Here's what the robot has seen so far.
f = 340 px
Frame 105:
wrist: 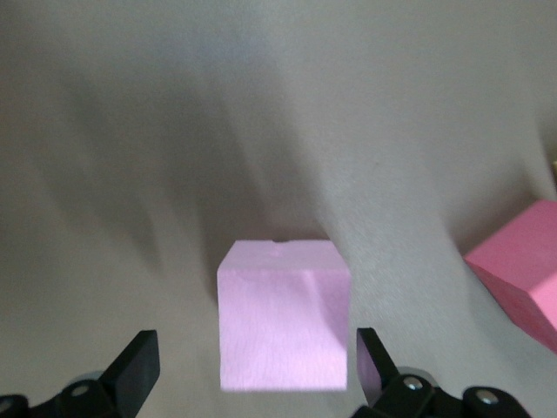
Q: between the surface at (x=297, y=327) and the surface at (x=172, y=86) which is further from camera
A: That would be the surface at (x=172, y=86).
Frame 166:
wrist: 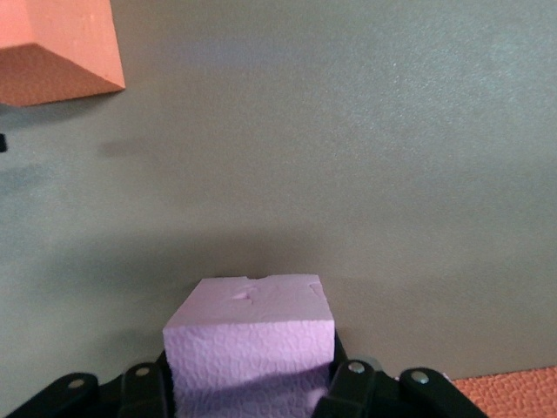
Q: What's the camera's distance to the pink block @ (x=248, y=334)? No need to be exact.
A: It's about 0.11 m away.
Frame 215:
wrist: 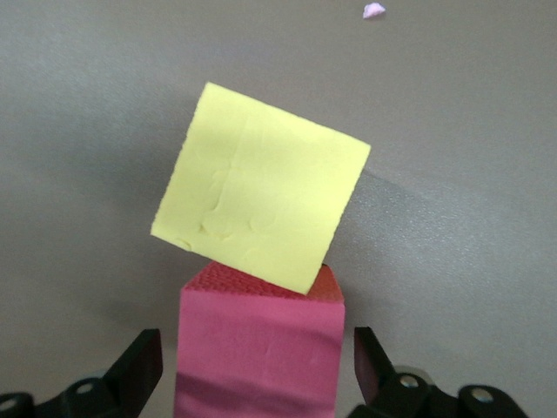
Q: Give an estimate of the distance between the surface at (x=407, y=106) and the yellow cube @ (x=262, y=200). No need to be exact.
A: Somewhere around 0.10 m.
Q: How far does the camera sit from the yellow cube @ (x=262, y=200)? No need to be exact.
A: It's about 0.12 m away.
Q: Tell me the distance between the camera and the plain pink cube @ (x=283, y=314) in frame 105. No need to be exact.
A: I'd estimate 0.15 m.
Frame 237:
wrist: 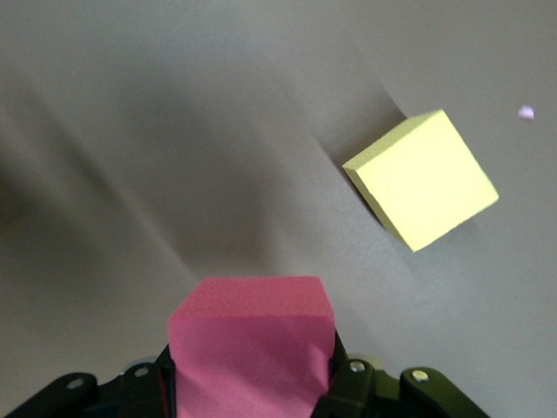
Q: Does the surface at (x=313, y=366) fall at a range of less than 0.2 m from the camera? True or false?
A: True.
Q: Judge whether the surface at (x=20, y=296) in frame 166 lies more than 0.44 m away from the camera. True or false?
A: False.
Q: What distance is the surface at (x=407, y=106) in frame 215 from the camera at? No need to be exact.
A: It's about 0.17 m away.
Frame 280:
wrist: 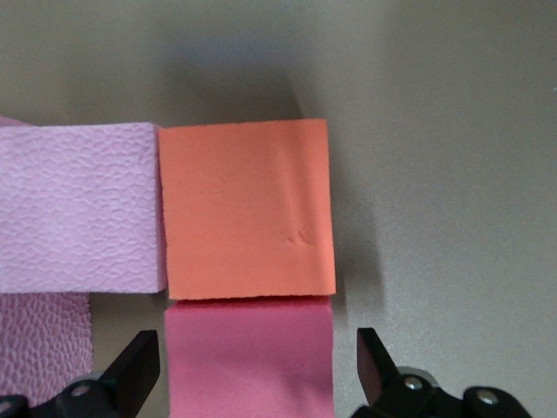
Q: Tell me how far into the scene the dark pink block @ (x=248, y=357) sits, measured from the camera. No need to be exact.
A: Depth: 0.12 m.
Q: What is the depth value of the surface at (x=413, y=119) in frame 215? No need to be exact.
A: It's roughly 0.17 m from the lens.
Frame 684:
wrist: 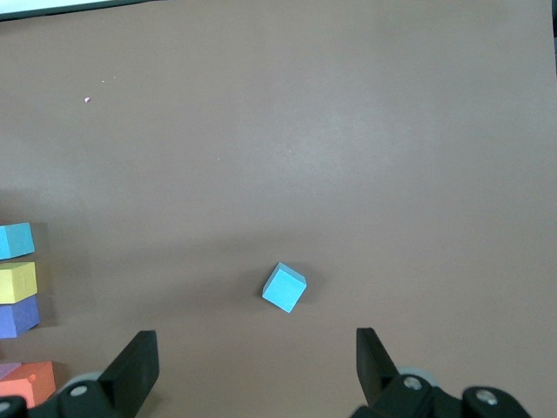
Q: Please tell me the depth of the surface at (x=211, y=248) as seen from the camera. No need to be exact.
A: Maybe 0.66 m.
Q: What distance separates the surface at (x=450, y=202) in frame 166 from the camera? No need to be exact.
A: Around 0.17 m.
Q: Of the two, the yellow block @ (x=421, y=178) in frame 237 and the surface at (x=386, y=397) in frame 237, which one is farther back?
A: The yellow block @ (x=421, y=178) in frame 237 is further.
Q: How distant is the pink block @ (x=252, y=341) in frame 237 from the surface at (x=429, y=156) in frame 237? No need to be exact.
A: Roughly 0.14 m in a straight line.
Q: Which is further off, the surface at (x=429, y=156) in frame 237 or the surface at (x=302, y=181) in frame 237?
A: The surface at (x=302, y=181) in frame 237.
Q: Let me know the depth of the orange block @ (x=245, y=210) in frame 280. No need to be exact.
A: Somewhere near 0.12 m.
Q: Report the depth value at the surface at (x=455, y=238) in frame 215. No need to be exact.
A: Close to 0.17 m.
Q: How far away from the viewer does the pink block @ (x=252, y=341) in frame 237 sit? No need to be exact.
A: Approximately 0.11 m.
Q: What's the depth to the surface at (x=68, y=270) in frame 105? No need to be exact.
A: The depth is 0.21 m.
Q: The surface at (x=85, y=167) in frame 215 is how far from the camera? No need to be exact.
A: Roughly 0.18 m from the viewpoint.
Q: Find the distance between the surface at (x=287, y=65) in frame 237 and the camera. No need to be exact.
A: Somewhere near 0.24 m.
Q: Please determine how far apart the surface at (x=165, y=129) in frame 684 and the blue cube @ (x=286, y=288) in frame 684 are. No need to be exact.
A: approx 0.37 m
